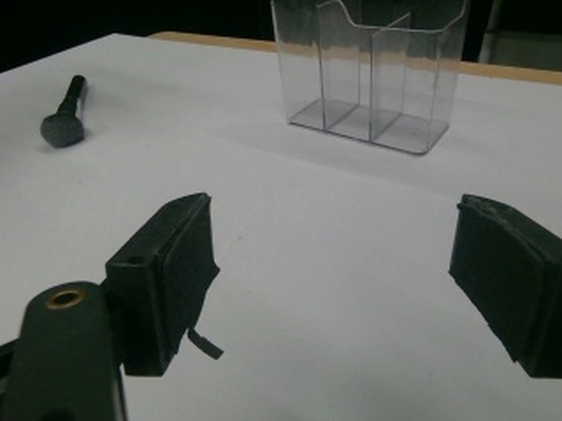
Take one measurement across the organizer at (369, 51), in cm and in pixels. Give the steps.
True size ≈ 12.9 cm
Opposite edges: (281, 77), (455, 77)
Size in the image = 455 − 281 = 174 px
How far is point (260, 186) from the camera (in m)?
0.264
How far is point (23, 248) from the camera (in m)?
0.236
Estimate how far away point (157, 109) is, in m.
0.384
